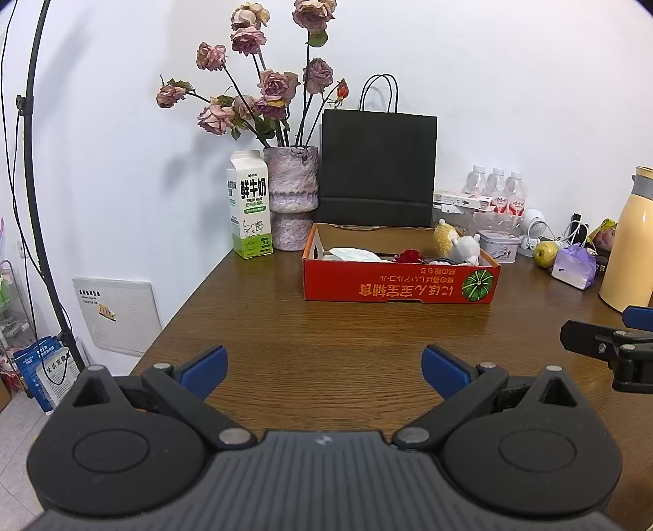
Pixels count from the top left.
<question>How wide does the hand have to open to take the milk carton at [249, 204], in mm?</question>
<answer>Something like 88 mm.</answer>
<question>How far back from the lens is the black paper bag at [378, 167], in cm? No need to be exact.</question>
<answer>Its depth is about 63 cm.</answer>
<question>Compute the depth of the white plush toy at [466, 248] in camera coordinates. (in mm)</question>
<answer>Close to 488 mm.</answer>
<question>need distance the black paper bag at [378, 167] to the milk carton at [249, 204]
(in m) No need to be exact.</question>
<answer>Approximately 0.29 m.</answer>
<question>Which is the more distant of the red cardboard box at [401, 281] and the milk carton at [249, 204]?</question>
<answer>I think the milk carton.</answer>
